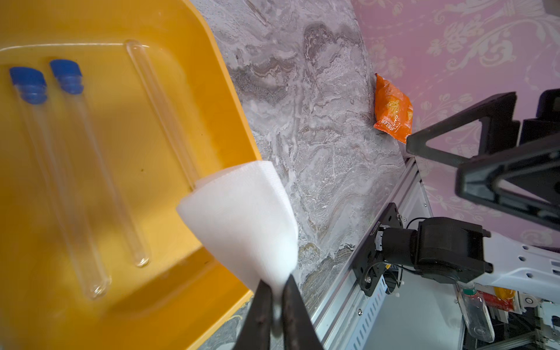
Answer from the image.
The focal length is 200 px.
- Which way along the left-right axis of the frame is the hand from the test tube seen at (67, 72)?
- right
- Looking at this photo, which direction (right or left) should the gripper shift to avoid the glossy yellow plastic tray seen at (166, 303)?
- right
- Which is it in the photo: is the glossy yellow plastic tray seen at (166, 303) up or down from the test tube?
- down
